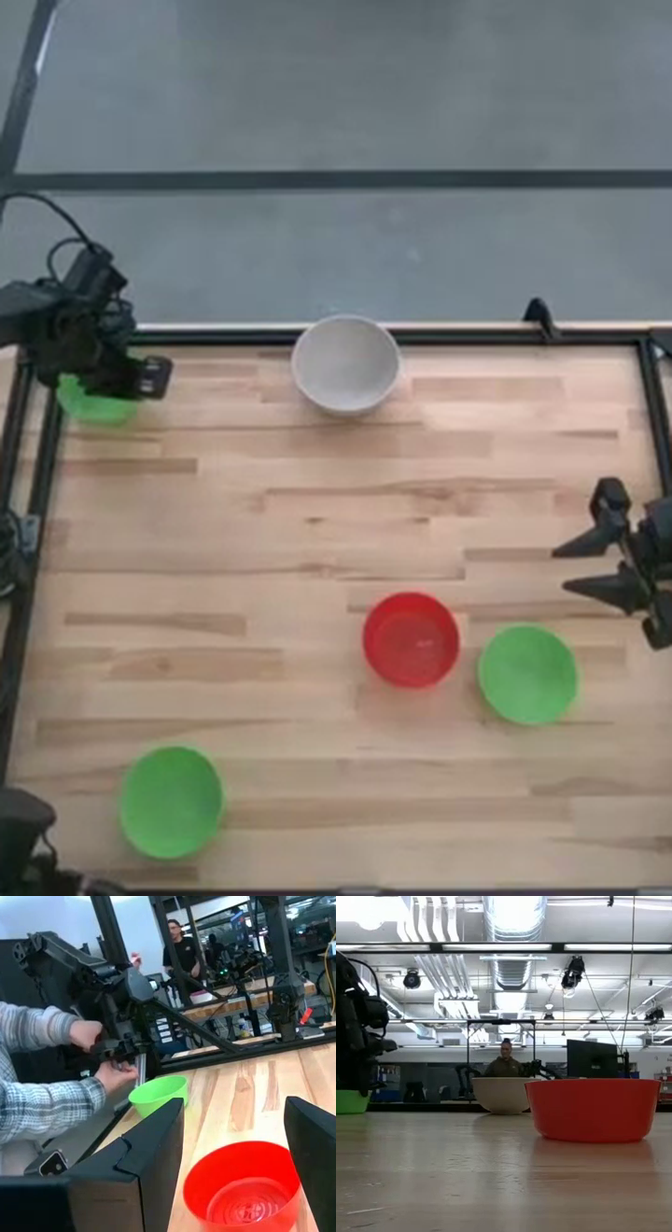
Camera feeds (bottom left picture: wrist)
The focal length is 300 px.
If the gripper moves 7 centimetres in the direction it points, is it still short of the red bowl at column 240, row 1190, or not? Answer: Yes.
